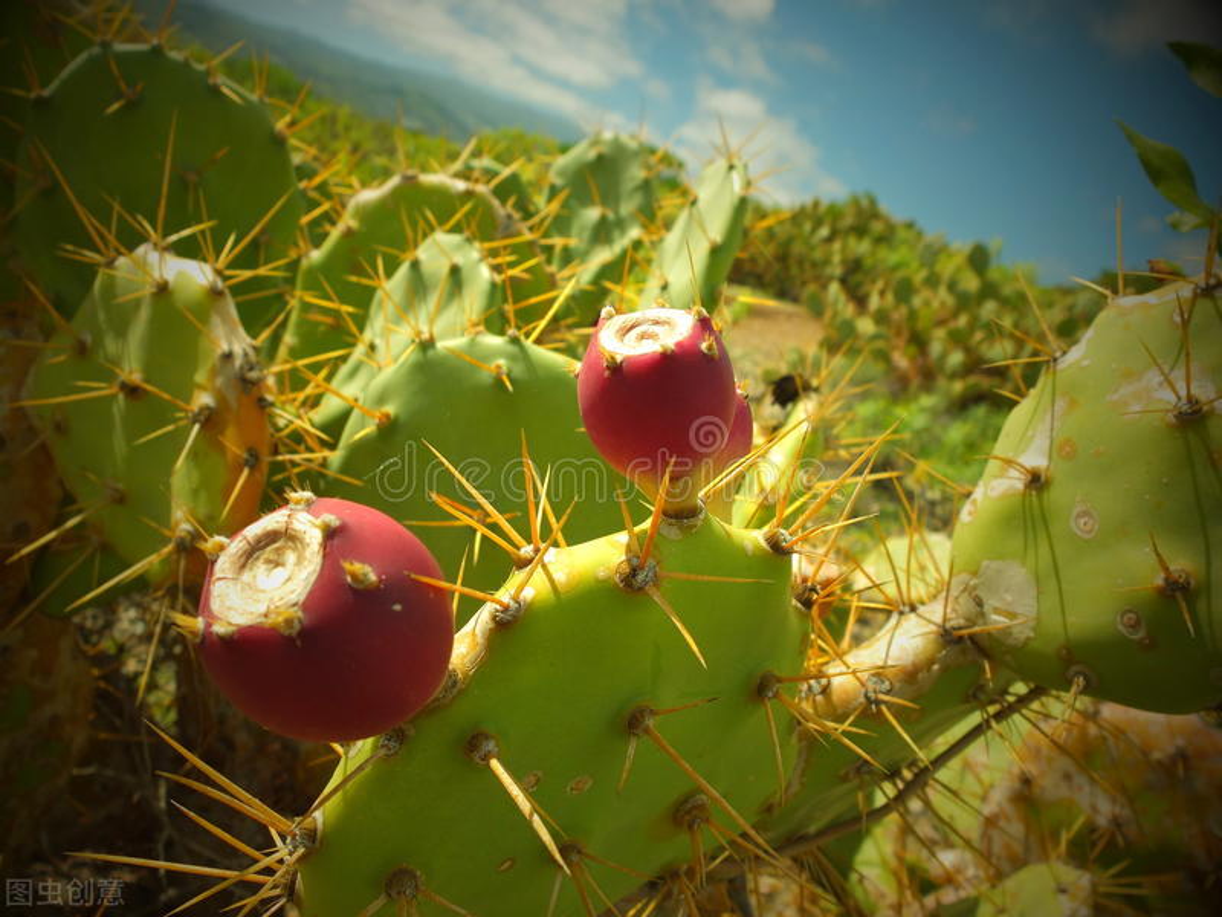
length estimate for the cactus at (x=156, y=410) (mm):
116
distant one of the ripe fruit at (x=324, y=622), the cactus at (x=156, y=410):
cactus
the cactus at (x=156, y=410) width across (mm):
83
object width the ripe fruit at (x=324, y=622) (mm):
44
